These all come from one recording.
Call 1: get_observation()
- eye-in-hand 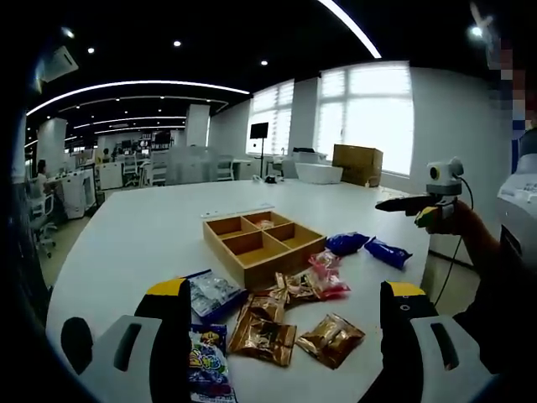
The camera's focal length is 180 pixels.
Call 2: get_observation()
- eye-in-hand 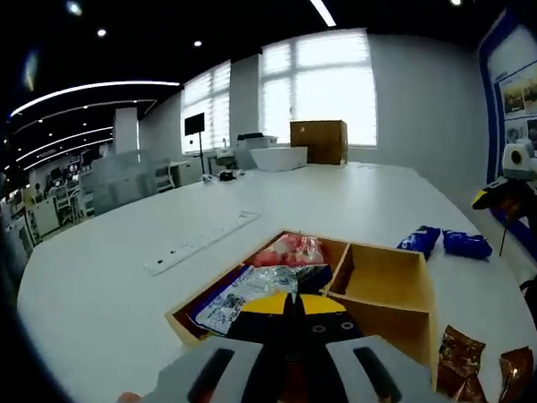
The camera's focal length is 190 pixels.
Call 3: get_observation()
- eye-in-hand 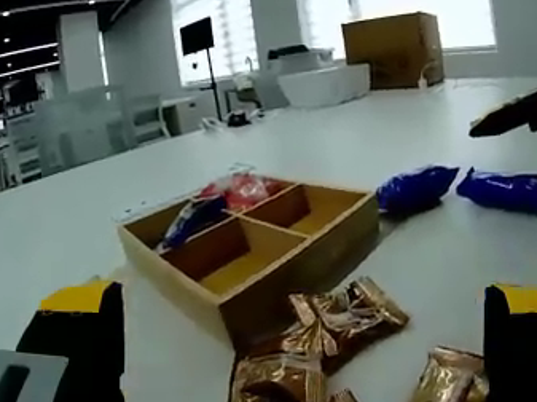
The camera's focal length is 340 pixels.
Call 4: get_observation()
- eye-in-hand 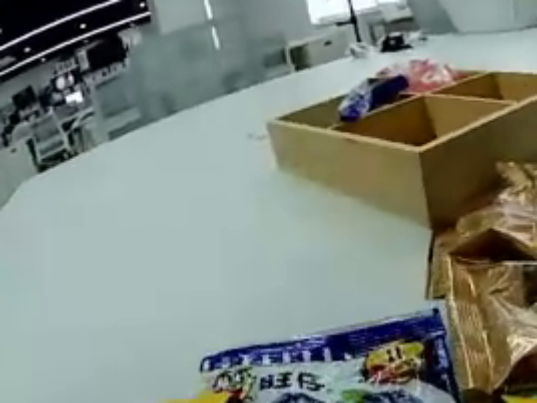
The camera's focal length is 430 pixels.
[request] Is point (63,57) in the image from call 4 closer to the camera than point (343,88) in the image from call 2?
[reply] no
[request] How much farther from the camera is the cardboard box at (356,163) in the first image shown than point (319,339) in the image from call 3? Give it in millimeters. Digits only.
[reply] 1444
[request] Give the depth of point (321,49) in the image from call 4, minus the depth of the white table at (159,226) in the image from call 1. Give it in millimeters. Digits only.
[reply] 3013
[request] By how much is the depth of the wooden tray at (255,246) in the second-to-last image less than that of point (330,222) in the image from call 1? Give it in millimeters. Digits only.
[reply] 244
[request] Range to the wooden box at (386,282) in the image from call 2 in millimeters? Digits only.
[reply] 188
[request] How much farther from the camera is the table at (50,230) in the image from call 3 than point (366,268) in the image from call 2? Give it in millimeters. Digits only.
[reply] 278
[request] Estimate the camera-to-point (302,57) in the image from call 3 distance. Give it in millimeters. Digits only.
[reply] 2396
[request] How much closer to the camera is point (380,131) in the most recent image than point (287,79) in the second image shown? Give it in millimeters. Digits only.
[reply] 2078
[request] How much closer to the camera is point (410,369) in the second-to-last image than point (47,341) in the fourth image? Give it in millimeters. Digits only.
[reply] 54
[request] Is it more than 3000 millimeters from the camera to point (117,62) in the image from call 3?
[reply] yes
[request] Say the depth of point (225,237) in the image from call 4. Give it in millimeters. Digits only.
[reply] 296
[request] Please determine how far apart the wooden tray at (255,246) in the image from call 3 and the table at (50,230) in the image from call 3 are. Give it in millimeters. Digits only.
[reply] 391
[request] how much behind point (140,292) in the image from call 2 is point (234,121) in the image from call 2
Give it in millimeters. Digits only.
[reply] 2879
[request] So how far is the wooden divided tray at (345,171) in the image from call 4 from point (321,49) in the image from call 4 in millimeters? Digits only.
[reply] 3420
